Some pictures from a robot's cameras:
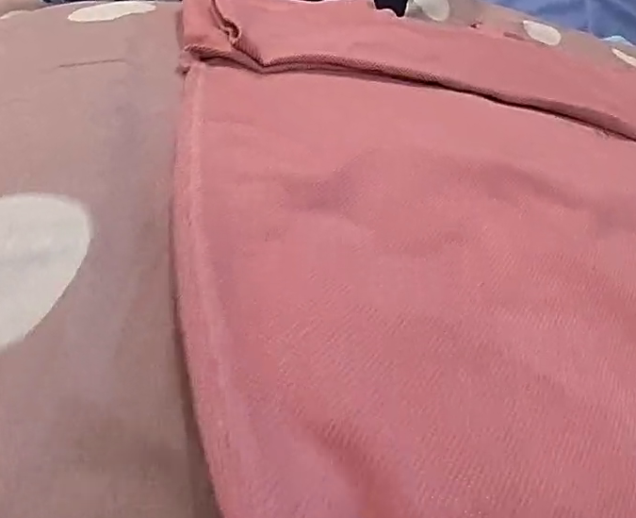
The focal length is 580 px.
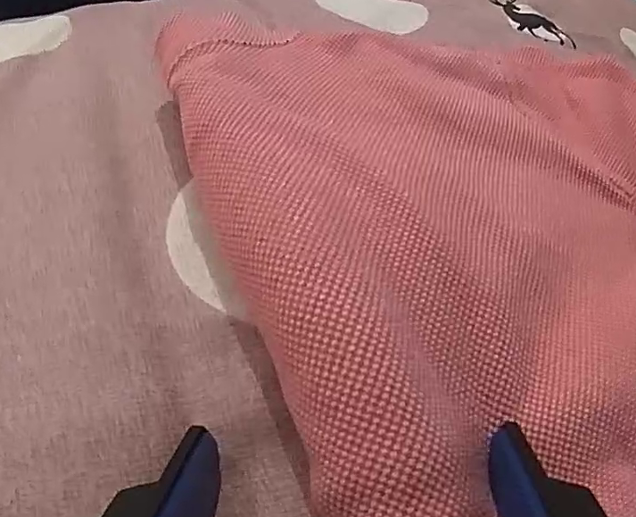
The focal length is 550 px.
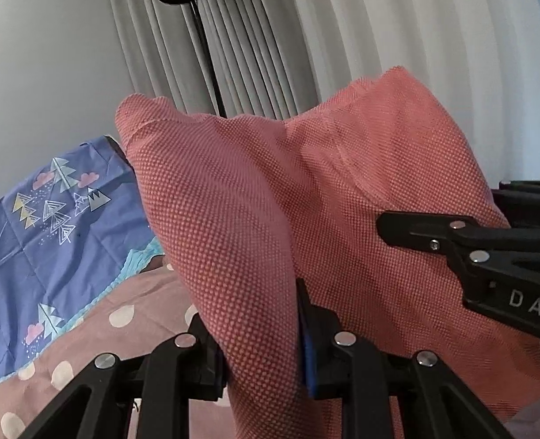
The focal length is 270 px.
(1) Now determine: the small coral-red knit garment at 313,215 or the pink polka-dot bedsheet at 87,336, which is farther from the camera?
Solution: the pink polka-dot bedsheet
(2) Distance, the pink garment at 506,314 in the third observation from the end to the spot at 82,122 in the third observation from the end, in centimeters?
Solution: approximately 19.3 cm
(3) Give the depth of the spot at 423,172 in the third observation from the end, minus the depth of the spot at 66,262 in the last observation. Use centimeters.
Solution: -44.9 cm
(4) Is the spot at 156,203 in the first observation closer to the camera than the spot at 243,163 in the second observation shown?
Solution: no
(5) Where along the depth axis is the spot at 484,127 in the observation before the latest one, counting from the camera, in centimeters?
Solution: approximately 16.8 cm
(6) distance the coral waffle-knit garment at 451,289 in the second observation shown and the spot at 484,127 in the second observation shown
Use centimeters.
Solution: approximately 7.1 cm
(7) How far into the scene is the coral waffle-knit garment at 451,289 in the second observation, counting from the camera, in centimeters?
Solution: approximately 12.3 cm
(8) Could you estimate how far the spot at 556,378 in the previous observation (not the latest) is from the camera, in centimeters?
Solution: approximately 11.5 cm
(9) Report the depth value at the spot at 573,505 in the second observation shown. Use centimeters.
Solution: approximately 7.9 cm
